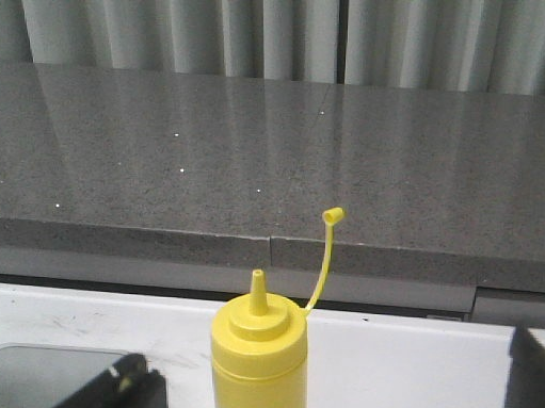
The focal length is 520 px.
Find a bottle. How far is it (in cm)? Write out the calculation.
Position in the image: (259, 327)
Edge pixels: (213, 348), (306, 362)
Span in pixels = √((306 - 213)² + (362 - 348)²) = 94 px
Physical span ≈ 5.8 cm
Distance from the camera = focal length · physical span / span in pixels = 520 · 5.8 / 94 = 32.1 cm
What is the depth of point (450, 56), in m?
1.076
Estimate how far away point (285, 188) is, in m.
0.661
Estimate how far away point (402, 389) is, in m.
0.501
